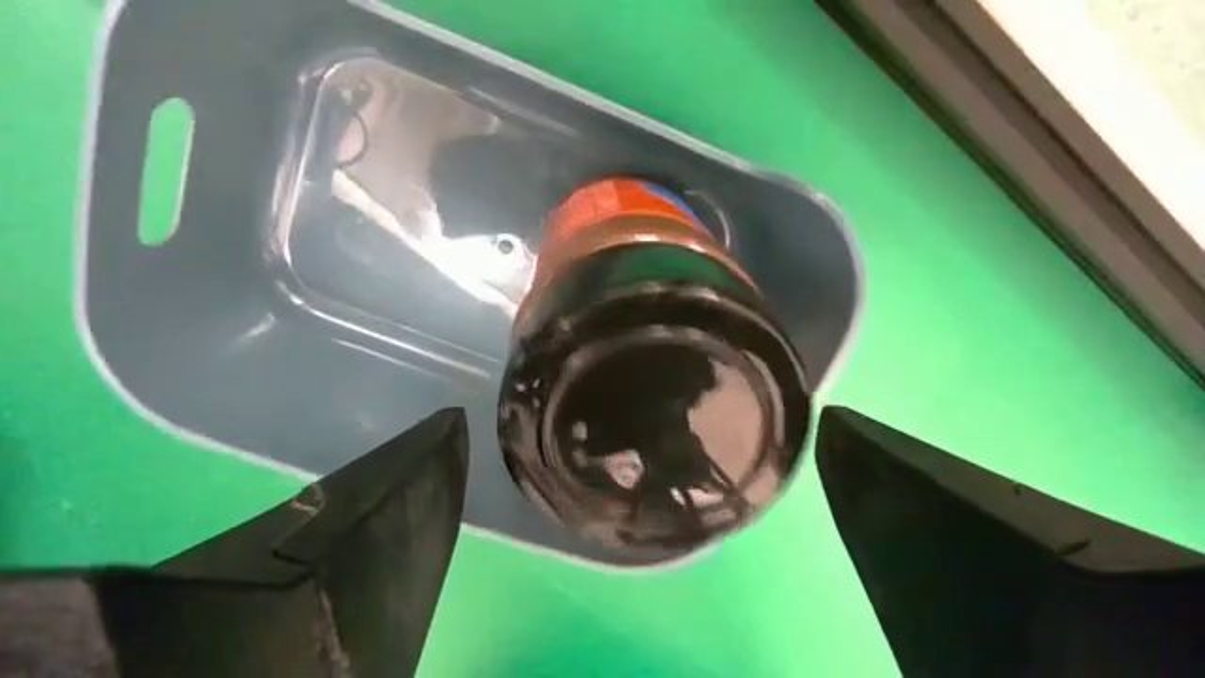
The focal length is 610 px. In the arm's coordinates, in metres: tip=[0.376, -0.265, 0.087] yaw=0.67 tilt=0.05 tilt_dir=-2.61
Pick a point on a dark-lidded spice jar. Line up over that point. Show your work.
Dark-lidded spice jar: at (658, 424)
Where the gripper would land: (659, 440)
Offset right in the picture ≈ -0.001 m
Offset up in the picture ≈ 0.016 m
Picture right, in the arm's axes = (cos(yaw), sin(yaw)) = (cos(0.67), sin(0.67)) = (0.784, 0.621)
Picture up, in the arm's axes = (-sin(yaw), cos(yaw)) = (-0.621, 0.784)
Move = offset right × picture right + offset up × picture up = -0.001 × (0.784, 0.621) + 0.016 × (-0.621, 0.784) = (-0.011, 0.012) m
Goal = tip + move = (0.376, -0.265) + (-0.011, 0.012) = (0.365, -0.253) m
Length of the move = √((-0.011)² + 0.012²) = 0.016 m
Lined up before the move (within 0.02 m)? 0.016 < 0.02, so yes
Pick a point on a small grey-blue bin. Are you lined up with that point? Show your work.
Small grey-blue bin: at (228, 283)
Where the gripper would land: (659, 440)
Offset right in the picture ≈ -0.111 m
Offset up in the picture ≈ 0.013 m
Picture right, in the arm's axes = (cos(yaw), sin(yaw)) = (cos(0.67), sin(0.67)) = (0.784, 0.621)
Picture up, in the arm's axes = (-sin(yaw), cos(yaw)) = (-0.621, 0.784)
Move = offset right × picture right + offset up × picture up = -0.111 × (0.784, 0.621) + 0.013 × (-0.621, 0.784) = (-0.095, -0.059) m
Goal = tip + move = (0.376, -0.265) + (-0.095, -0.059) = (0.281, -0.324) m
Length of the move = √((-0.095)² + (-0.059)²) = 0.112 m
Lined up (within 0.02 m)? 0.112 ≥ 0.02, so no
